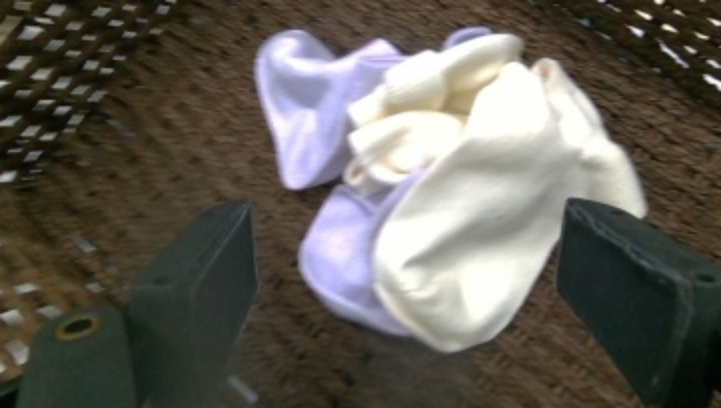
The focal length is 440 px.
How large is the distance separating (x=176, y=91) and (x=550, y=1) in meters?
0.202

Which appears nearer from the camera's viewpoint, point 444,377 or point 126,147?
point 444,377

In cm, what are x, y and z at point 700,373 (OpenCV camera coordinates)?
(5.1, 2.5, 6.4)

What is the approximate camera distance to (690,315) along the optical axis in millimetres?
62

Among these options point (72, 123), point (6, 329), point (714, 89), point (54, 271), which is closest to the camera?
point (6, 329)

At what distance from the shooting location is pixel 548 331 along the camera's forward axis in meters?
0.186

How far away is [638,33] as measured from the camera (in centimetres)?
21.0

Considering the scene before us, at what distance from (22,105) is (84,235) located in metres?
0.064

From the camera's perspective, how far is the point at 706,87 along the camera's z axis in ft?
0.662

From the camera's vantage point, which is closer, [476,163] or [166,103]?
[476,163]

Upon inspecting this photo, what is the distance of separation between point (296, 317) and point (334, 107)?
0.308 ft

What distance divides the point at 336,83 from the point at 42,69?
0.438 ft

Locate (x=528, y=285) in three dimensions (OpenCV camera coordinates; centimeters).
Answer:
(6.8, 3.3, 17.4)

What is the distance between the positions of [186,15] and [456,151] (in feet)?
0.591

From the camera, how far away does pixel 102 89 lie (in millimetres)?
225

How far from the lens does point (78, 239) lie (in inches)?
8.39

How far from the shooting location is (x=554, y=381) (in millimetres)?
182

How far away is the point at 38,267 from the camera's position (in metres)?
0.171

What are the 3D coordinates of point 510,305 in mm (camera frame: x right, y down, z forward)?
(59, 40, 172)

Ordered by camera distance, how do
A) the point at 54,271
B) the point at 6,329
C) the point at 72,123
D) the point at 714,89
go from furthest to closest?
the point at 72,123
the point at 714,89
the point at 54,271
the point at 6,329

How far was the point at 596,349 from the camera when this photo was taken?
0.601 feet

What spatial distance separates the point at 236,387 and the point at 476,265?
0.116m

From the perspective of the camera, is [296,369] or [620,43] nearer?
[296,369]
